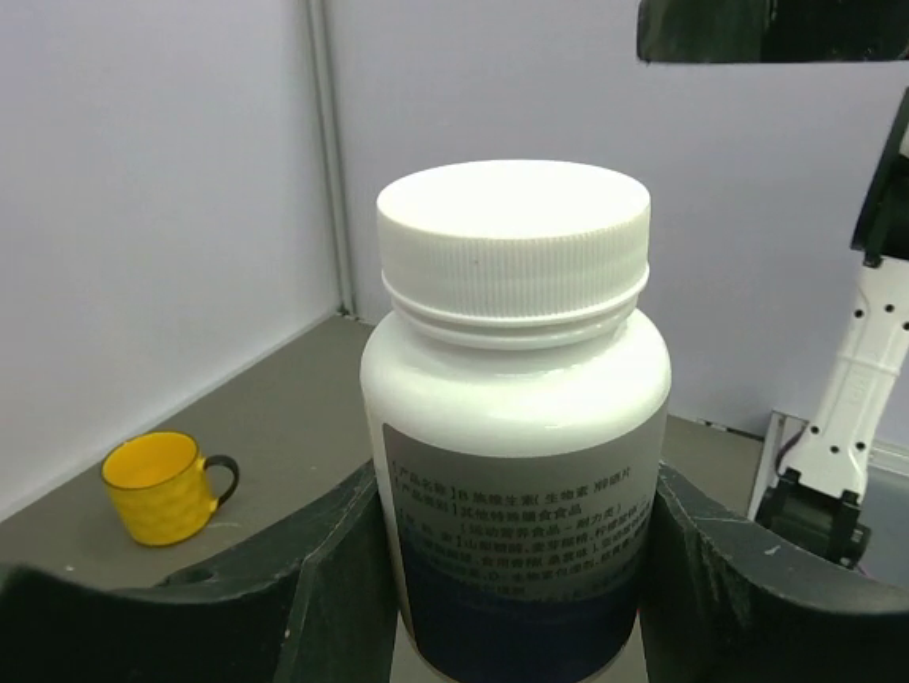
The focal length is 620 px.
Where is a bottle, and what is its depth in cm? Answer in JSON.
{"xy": [515, 477], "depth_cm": 8.4}
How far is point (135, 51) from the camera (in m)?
0.672
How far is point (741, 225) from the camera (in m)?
0.756
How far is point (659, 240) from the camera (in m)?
0.809
